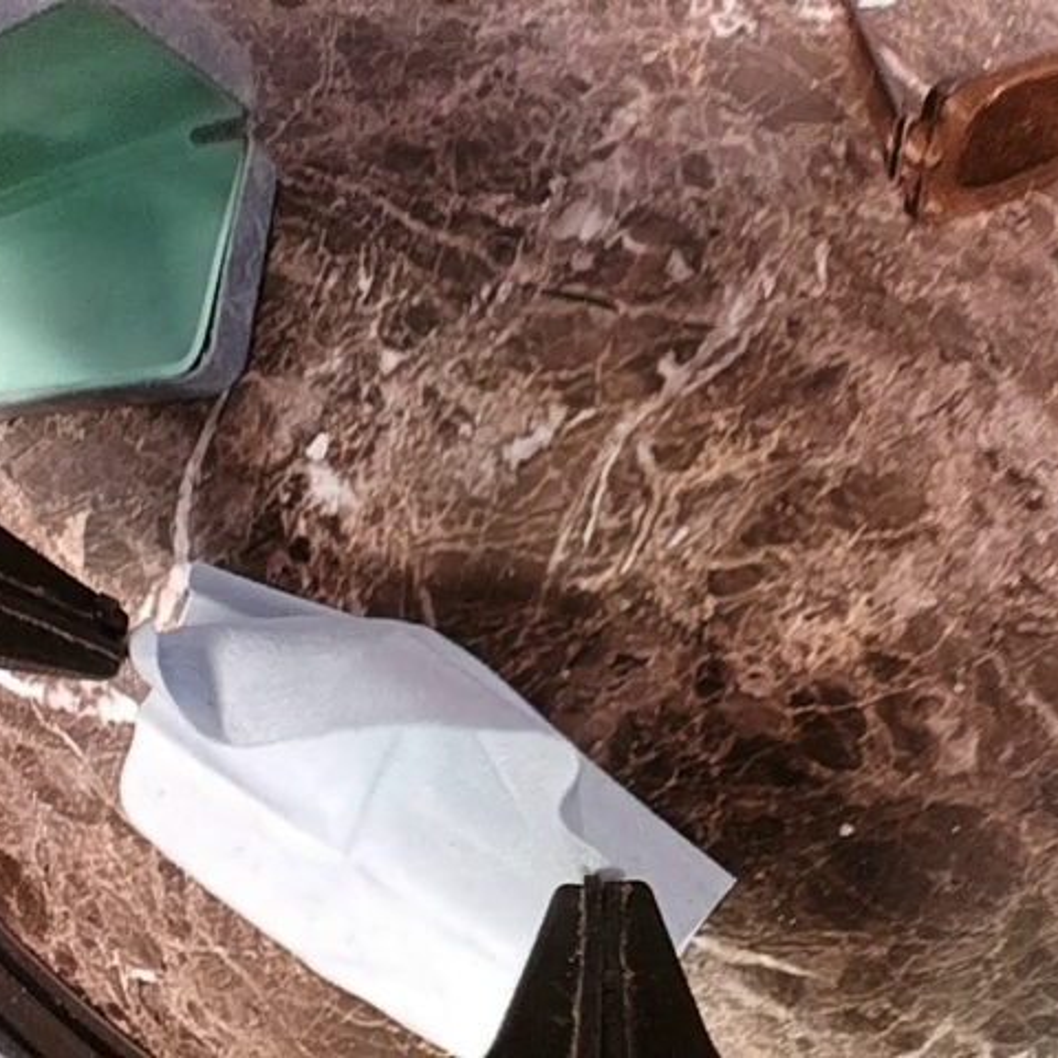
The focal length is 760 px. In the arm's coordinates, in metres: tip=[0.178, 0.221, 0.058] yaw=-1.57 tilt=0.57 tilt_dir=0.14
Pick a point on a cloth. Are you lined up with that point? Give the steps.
Cloth: pixel (338, 770)
Going straight down, the gripper lands at: (625, 822)
Gap right in the image ≈ -0.062 m
Gap up in the image ≈ 0.007 m
Image right, in the arm's axes = (cos(yaw), sin(yaw)) = (cos(-1.57), sin(-1.57)) = (0.001, -1.000)
Image up, in the arm's axes = (-sin(yaw), cos(yaw)) = (1.000, 0.001)
Move = gap right × image right + gap up × image up = -0.062 × (0.001, -1.000) + 0.007 × (1.000, 0.001) = (0.007, 0.062) m
New position = tip + move = (0.178, 0.221) + (0.007, 0.062) = (0.185, 0.283) m
Distance to move = √(0.007² + 0.062²) = 0.062 m
Lined up (within 0.02 m)? 0.062 ≥ 0.02, so no
